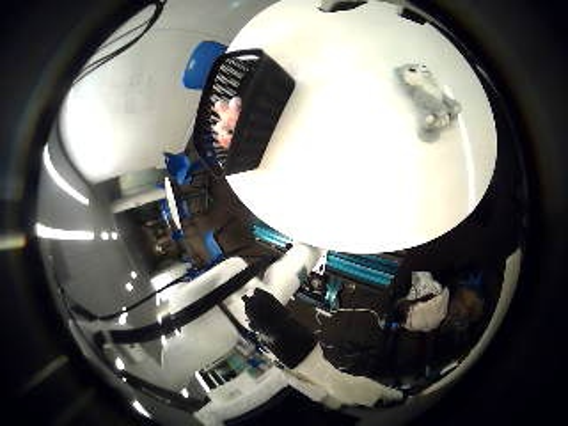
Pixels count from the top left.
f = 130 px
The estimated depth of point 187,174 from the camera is 84 cm.
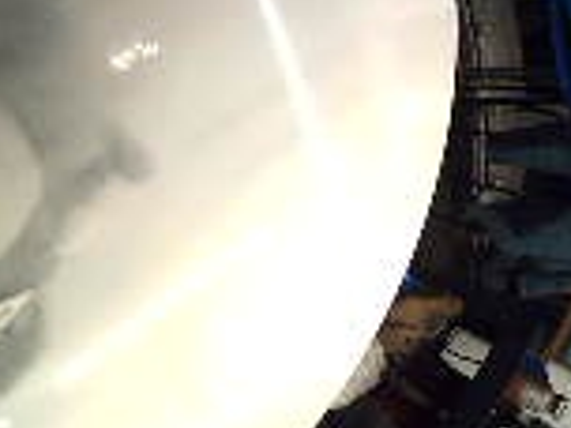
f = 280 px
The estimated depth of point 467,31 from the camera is 143 cm.
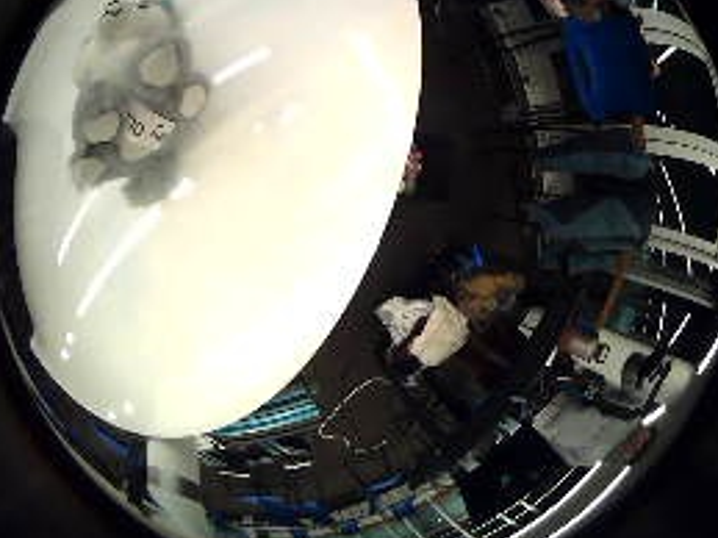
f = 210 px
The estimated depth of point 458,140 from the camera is 100 cm.
